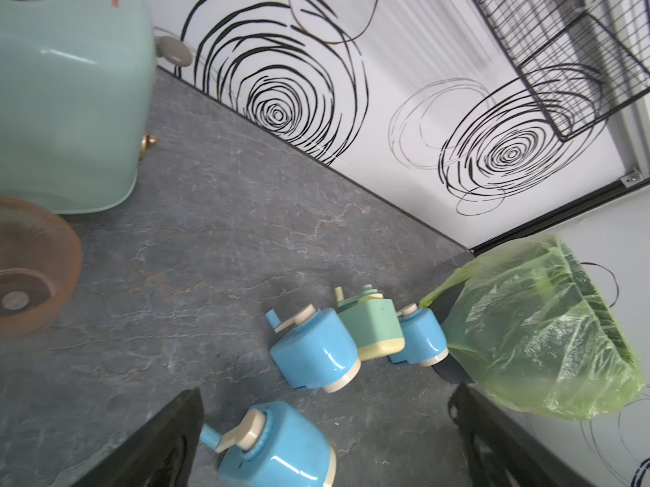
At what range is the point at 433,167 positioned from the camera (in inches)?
24.39

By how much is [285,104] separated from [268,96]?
0.103 feet

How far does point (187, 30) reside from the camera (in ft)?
1.254

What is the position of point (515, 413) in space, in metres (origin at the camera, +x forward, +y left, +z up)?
(0.621, -0.440, -0.368)

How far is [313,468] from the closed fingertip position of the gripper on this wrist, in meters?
0.159

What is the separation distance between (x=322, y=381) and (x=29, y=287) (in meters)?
0.254

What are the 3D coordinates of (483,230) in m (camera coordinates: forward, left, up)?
(0.836, -0.488, 0.037)

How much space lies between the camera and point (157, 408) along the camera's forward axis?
0.760 ft

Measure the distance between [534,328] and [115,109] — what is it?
0.457m

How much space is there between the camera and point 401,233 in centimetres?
62.5

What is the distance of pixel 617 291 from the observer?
0.635m

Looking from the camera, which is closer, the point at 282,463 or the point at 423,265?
the point at 282,463

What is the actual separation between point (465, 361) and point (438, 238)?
0.402m

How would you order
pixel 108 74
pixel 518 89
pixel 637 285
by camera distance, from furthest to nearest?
1. pixel 637 285
2. pixel 518 89
3. pixel 108 74

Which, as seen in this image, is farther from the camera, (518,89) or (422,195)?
(422,195)

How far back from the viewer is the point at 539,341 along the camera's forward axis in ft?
1.075

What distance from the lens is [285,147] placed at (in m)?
0.490

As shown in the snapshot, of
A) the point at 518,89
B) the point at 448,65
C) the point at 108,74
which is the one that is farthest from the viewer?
the point at 518,89

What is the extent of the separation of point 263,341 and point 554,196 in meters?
0.819

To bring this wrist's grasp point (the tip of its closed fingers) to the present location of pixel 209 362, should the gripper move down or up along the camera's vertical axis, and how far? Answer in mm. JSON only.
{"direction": "down", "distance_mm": 60}

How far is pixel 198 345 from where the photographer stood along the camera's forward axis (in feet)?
0.891

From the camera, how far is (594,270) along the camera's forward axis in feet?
2.225

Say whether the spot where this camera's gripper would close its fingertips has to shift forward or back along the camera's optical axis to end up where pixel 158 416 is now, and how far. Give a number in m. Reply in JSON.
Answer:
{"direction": "back", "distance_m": 0.017}

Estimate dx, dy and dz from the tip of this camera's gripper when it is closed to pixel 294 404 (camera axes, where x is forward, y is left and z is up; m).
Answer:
(0.211, 0.035, -0.119)

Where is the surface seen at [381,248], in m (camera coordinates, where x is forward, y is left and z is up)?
(0.553, -0.115, -0.010)

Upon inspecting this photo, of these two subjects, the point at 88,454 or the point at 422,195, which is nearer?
the point at 88,454

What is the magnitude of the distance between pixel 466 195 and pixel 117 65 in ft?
2.394
